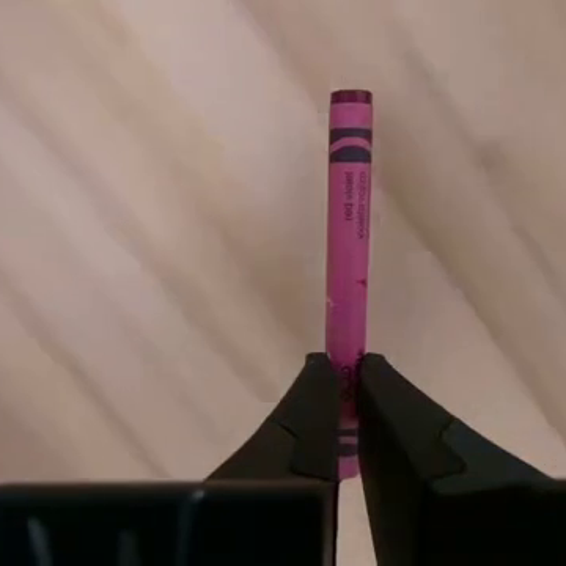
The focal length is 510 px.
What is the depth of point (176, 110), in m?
0.120
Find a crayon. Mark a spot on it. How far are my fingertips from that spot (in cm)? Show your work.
Where the fingertips would meet: at (350, 374), depth ≈ 10.9 cm
Crayon: at (349, 236), depth ≈ 9.6 cm
Ahead = object depth − fingertip depth = 9.6 − 10.9 = -1.3 cm
Right of the fingertips ≈ -0.1 cm
Down from the fingertips ≈ -2.8 cm
Distance = √(ahead² + right² + down²) = √((-1.3)² + (-0.1)² + (-2.8)²) = 3.1 cm
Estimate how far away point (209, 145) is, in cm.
12.1
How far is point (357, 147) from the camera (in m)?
0.094
